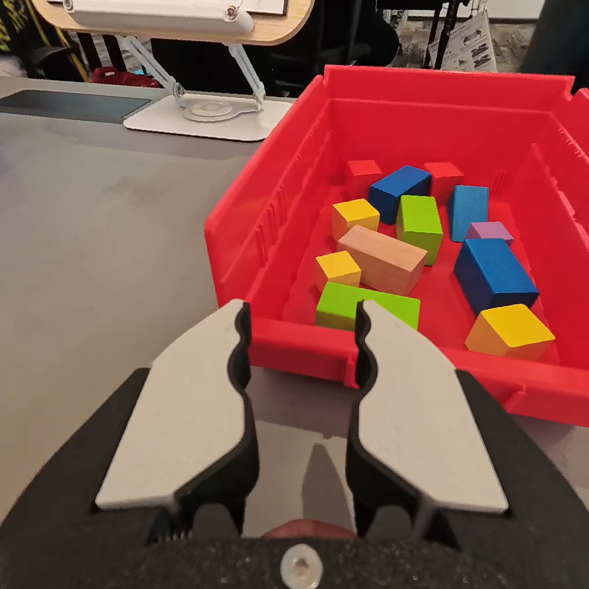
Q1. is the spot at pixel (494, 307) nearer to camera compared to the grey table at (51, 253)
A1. yes

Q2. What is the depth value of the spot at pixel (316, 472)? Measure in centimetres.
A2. About 17 centimetres from the camera.

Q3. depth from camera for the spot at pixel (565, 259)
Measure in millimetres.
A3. Maybe 233 millimetres.

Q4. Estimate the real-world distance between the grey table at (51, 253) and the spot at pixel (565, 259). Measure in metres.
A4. Best guess: 0.41 metres.

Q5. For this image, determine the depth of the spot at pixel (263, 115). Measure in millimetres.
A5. 556 millimetres.

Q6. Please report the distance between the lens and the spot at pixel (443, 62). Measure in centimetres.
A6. I'd estimate 199 centimetres.

